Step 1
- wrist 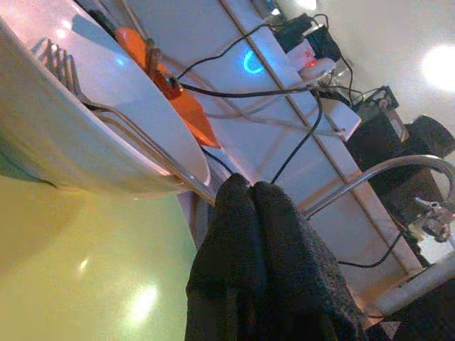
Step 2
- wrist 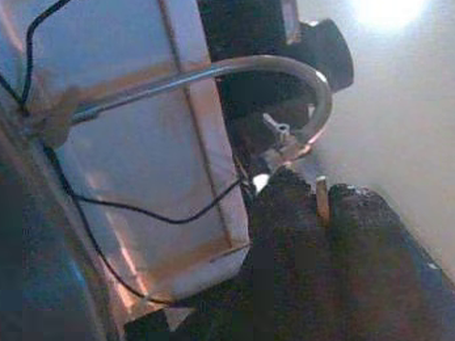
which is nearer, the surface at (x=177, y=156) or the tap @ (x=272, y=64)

The tap @ (x=272, y=64)

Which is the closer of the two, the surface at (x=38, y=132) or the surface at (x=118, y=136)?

The surface at (x=38, y=132)

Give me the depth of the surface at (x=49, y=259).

625 mm

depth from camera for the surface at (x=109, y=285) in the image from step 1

151 mm

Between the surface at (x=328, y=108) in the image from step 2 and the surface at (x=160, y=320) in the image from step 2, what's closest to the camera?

The surface at (x=328, y=108) in the image from step 2

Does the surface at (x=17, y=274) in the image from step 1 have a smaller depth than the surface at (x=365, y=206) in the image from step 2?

No

